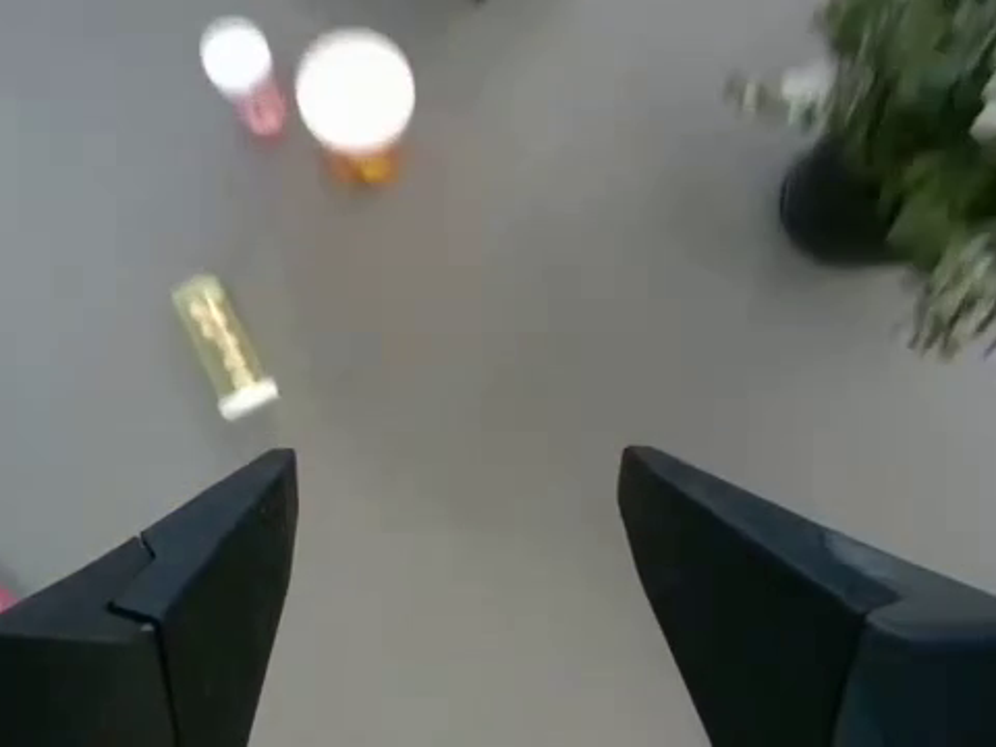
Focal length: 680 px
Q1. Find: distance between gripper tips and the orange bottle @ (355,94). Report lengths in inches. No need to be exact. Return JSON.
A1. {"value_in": 8}

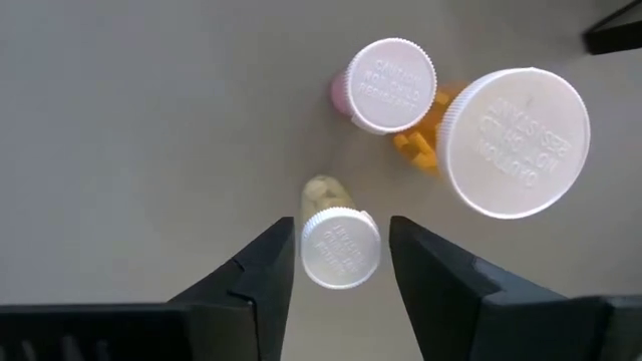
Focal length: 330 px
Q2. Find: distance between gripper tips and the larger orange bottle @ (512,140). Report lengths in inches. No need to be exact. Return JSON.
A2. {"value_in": 2}

